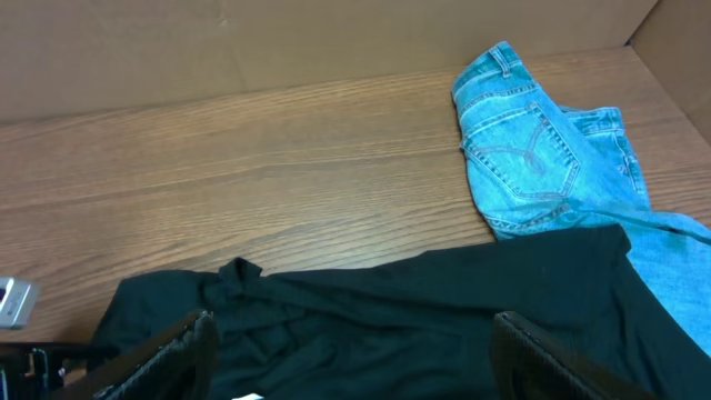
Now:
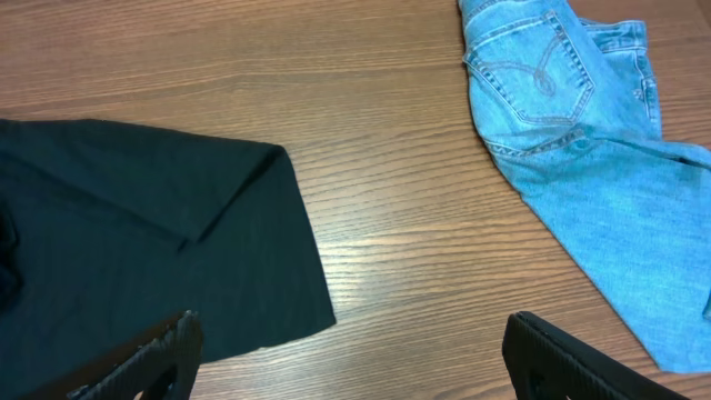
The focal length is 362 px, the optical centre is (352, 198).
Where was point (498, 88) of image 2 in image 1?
[492, 169]
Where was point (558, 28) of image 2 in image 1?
[541, 116]
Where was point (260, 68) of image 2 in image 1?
[285, 159]
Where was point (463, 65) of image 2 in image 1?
[461, 150]
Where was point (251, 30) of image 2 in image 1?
[278, 128]
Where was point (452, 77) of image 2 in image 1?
[452, 160]
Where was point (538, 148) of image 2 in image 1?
[532, 221]
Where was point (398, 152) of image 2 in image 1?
[406, 228]
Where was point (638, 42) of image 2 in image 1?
[615, 125]
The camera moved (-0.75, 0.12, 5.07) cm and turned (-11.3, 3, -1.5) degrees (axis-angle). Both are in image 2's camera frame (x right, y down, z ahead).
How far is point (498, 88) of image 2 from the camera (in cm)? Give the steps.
Same point in image 1: (492, 169)
Lens distortion: small
Corrected for the turn = (492, 169) rotated by (11.3, -3, 1.5) degrees = (477, 100)
Shift in x = 477 − 498 = -21 px
Pixels from centre = 477 − 352 = 125 px
Depth = (focal length × move right − pixels from centre × move ahead) ÷ shift = (362 × (-0.75) − 125 × 5.07) ÷ (-21) = (-271.5 − 633.75) ÷ (-21) = -905.25 ÷ (-21) = 43.1 cm
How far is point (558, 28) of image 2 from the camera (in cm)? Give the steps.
Same point in image 1: (541, 116)
Lens distortion: small
Corrected for the turn = (541, 116) rotated by (11.3, -3, 1.5) degrees = (532, 45)
Shift in x = 532 − 558 = -26 px
Pixels from centre = 532 − 352 = 180 px
Depth = (focal length × move right − pixels from centre × move ahead) ÷ shift = (362 × (-0.75) − 180 × 5.07) ÷ (-26) = (-271.5 − 912.6) ÷ (-26) = -1184.1 ÷ (-26) = 45.5 cm
